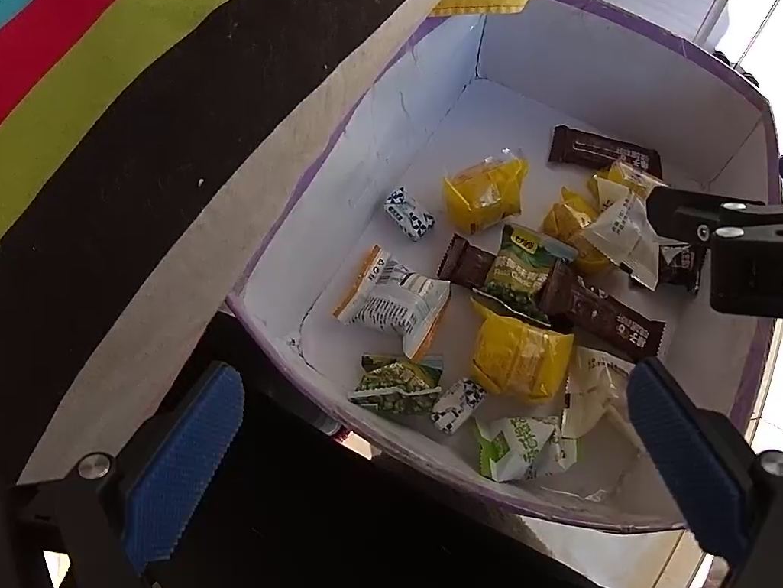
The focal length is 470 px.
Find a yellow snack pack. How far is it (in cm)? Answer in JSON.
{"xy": [516, 358], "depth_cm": 26.5}
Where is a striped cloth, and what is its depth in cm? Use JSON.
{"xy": [109, 12], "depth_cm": 11.2}
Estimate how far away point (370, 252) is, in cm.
32.4
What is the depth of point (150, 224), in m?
0.104
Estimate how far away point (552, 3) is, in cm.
32.1
